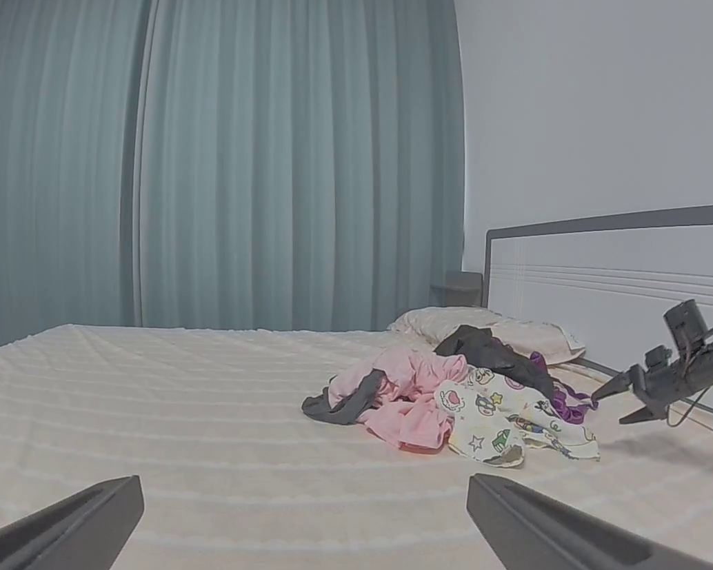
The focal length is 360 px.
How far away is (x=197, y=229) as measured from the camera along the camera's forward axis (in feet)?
5.477

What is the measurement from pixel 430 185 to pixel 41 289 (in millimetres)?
2233

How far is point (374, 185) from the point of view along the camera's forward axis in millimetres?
1826

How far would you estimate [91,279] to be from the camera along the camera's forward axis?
5.104 feet

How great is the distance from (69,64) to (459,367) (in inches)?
95.90

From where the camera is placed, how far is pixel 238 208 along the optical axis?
67.02 inches

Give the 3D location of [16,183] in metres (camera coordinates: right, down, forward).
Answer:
(-1.886, -0.620, 1.439)

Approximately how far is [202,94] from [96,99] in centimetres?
61.4

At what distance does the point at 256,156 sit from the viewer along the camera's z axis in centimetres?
170.3

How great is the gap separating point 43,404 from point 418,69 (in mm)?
2189

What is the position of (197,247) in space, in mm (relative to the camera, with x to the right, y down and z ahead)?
(-790, -198, 1675)

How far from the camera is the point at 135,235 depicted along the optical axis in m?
1.593

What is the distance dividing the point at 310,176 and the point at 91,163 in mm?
1180

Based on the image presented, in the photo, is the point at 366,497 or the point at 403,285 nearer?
the point at 366,497

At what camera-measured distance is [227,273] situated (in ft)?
5.610

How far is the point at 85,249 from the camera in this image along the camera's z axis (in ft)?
5.065

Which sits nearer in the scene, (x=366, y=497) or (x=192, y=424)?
(x=366, y=497)

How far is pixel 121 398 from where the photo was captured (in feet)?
2.104

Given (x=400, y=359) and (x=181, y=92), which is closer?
(x=400, y=359)

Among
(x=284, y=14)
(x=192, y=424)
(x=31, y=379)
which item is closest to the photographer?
(x=192, y=424)

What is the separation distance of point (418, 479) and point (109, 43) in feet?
7.957

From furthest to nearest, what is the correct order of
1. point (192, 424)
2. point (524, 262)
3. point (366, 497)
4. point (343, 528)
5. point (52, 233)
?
point (52, 233), point (524, 262), point (192, 424), point (366, 497), point (343, 528)

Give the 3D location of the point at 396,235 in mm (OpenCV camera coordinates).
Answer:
(216, -263, 1909)
